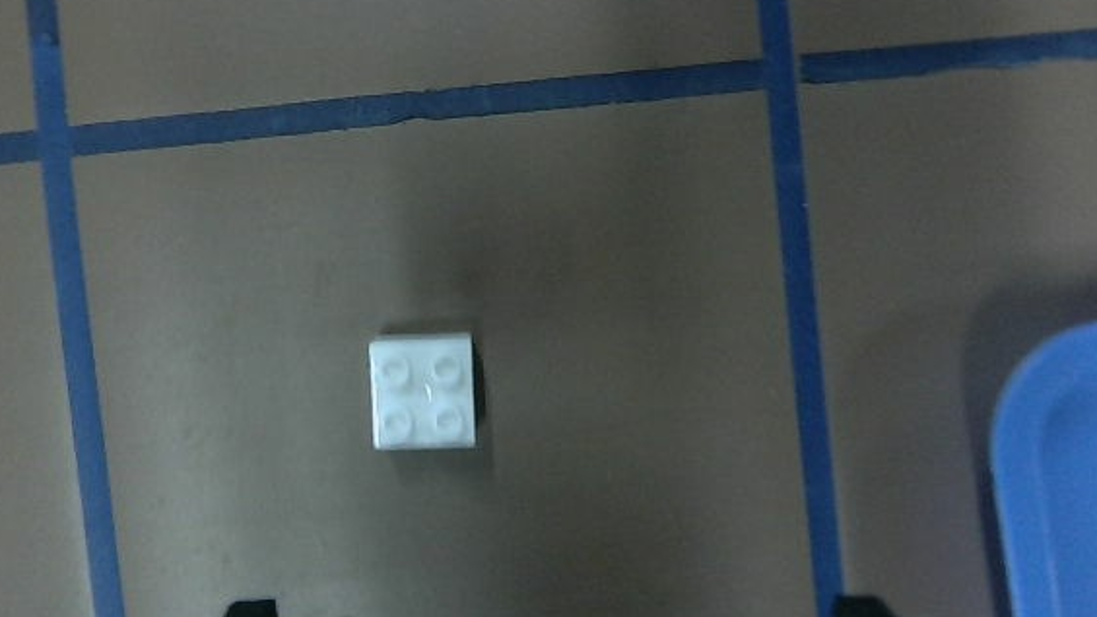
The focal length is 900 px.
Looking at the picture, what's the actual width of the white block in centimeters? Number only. 3.1
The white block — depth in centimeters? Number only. 28.1
